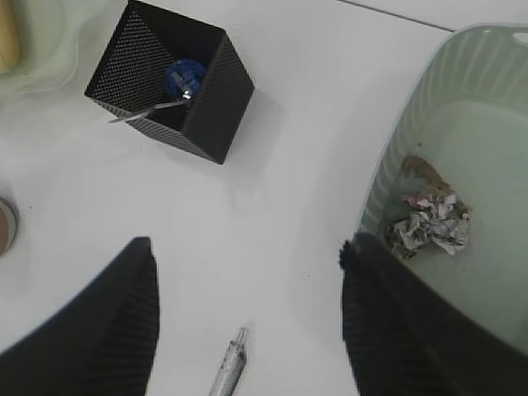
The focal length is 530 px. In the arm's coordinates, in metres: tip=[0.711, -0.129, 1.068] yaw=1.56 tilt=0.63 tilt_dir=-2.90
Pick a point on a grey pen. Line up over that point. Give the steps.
Grey pen: at (234, 361)
Spot straight below the gripper: (309, 239)
Gap right in the picture ≈ -0.055 m
Gap up in the picture ≈ -0.085 m
Picture right, in the arm's axes = (cos(yaw), sin(yaw)) = (cos(1.56), sin(1.56)) = (0.011, 1.000)
Picture up, in the arm's axes = (-sin(yaw), cos(yaw)) = (-1.000, 0.011)
Move = gap right × picture right + gap up × picture up = -0.055 × (0.011, 1.000) + (-0.085) × (-1.000, 0.011) = (0.084, -0.056) m
Goal = tip + move = (0.711, -0.129) + (0.084, -0.056) = (0.795, -0.185) m
Length of the move = √(0.084² + (-0.056)²) = 0.101 m
Lined up to begin with (within 0.02 m)? 0.101 ≥ 0.02, so no
